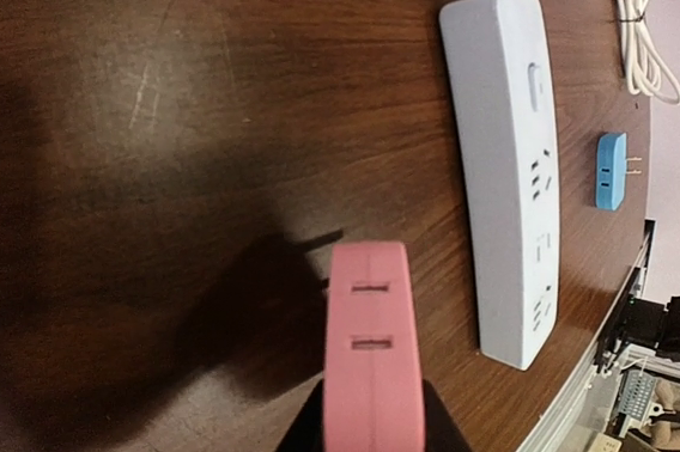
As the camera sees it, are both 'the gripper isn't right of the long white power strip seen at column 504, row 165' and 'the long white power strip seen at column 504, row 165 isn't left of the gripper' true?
yes
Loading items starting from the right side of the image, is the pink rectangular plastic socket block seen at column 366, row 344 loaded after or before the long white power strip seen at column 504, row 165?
after
